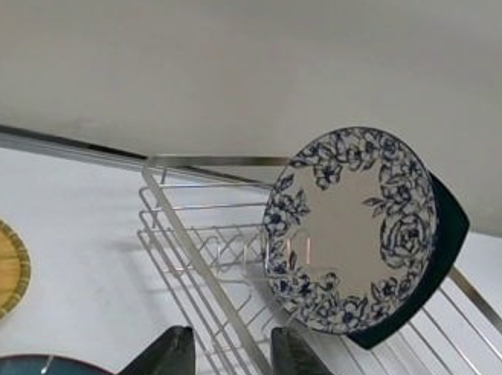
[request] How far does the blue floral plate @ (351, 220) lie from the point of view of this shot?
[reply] 62.8 centimeters.
